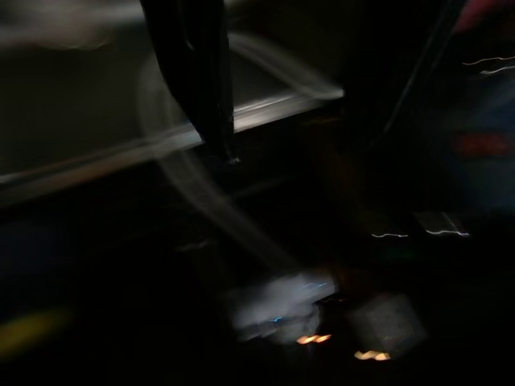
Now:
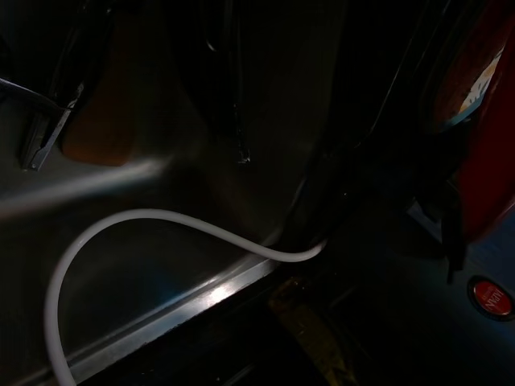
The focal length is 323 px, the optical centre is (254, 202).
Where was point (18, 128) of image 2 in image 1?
out of view
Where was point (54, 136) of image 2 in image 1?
out of view
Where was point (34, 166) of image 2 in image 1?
out of view
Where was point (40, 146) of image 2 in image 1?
out of view
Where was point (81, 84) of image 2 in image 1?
out of view
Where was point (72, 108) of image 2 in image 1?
out of view
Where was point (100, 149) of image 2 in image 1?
out of view
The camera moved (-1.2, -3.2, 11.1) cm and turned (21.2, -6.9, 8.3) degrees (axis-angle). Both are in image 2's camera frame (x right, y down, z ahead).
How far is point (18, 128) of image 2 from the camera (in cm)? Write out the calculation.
Same point in image 1: out of view, so can't triangulate
Estimated depth ≈ 30.9 cm
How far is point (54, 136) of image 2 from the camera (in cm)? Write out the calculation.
Same point in image 1: out of view, so can't triangulate
Estimated depth ≈ 32.4 cm
